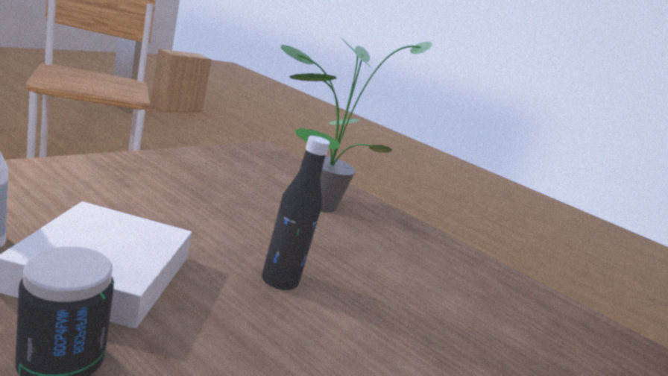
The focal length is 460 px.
The distance between the lens and the bottle at (296, 220) is 644 mm.
Measured from the camera, the farther of the box at (119, 239) and point (341, 183) is point (341, 183).
Judging by eye, the jar at (63, 312) is 401 mm from the camera.
